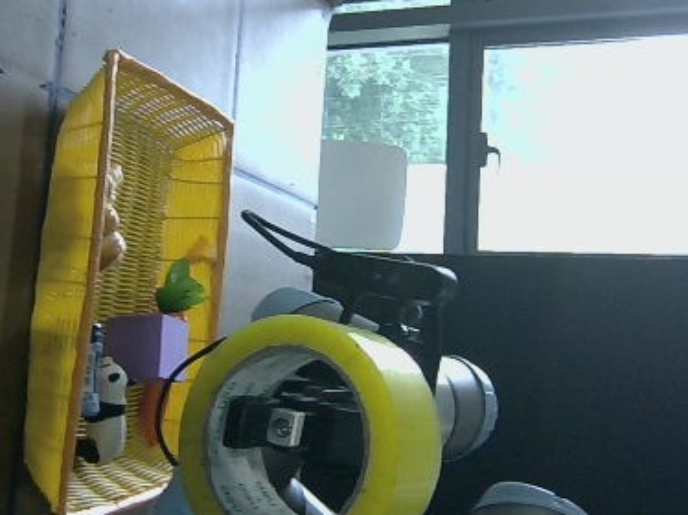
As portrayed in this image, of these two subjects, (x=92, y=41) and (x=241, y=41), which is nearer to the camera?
(x=92, y=41)

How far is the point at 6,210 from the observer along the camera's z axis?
0.673 m

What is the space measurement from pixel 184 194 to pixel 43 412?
331 mm

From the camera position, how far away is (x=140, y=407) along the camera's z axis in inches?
34.67

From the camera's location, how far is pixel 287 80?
1.345m

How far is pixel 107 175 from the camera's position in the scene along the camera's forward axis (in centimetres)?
68.8

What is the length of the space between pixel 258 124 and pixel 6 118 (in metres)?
0.580

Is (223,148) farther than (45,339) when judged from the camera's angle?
Yes

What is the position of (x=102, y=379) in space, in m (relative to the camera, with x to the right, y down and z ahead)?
(-0.211, 0.107, 0.736)

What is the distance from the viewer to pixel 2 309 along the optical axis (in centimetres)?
67.3

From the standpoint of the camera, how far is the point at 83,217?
68.9 centimetres

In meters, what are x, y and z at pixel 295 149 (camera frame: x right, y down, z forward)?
(-0.079, -0.175, 1.386)

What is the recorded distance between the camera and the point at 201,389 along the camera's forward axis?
52.7 cm

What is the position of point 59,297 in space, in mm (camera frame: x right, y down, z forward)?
(-234, 33, 690)

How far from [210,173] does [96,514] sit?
1.300 feet

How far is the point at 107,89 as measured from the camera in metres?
0.693

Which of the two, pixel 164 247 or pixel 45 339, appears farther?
pixel 164 247

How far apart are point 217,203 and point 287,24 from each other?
500 millimetres

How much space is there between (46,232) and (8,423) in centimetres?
16.1

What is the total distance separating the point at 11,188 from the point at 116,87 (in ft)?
0.475

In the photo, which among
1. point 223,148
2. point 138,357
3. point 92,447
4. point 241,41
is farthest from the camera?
point 241,41

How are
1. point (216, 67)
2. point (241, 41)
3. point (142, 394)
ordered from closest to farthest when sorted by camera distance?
1. point (142, 394)
2. point (216, 67)
3. point (241, 41)

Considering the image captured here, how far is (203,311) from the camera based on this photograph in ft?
3.053
